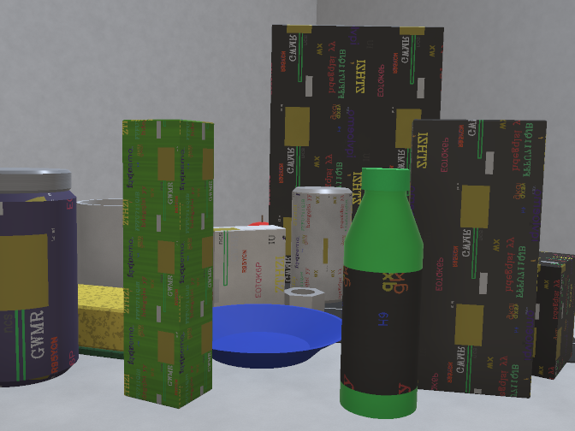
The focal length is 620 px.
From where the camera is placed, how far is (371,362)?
1.237ft

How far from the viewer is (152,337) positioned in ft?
1.282

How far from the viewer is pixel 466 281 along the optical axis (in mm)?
416

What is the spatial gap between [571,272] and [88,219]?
410mm

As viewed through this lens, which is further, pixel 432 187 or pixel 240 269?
pixel 240 269

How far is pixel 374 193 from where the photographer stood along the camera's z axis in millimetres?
380

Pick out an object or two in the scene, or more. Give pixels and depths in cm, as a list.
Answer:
- plate [270,334]: 53.3 cm
- box [249,265]: 59.9 cm
- bottle [382,300]: 37.2 cm

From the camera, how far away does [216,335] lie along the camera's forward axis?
1.710 feet

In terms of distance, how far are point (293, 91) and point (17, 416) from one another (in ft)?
1.605

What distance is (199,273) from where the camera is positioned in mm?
397

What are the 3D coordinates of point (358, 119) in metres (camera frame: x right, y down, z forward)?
(0.086, -0.115, 0.745)

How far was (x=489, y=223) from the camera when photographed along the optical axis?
410mm

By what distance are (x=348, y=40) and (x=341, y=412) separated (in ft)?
1.580

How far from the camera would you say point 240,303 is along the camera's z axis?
1.966 feet

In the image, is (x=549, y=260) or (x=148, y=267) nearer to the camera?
(x=148, y=267)

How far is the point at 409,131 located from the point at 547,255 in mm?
293

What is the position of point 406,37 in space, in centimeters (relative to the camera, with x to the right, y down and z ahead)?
(14.1, -21.1, 73.5)

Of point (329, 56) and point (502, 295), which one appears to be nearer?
point (502, 295)
